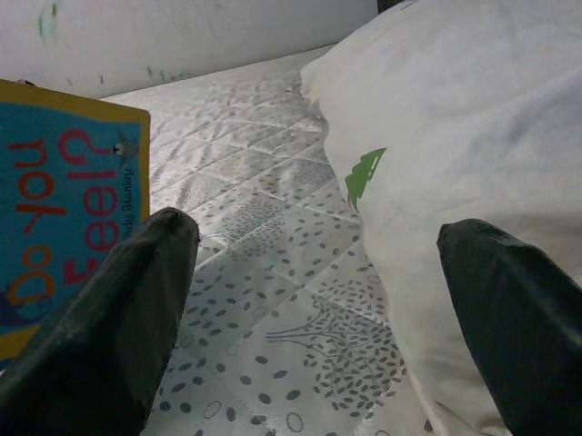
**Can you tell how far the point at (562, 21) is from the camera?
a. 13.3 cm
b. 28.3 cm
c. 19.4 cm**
c

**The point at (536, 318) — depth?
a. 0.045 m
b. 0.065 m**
b

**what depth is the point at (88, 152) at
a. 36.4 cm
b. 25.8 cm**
b

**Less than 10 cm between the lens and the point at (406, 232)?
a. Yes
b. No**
b

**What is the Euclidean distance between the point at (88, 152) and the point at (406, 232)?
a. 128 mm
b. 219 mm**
b

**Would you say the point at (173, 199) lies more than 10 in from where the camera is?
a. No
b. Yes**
b

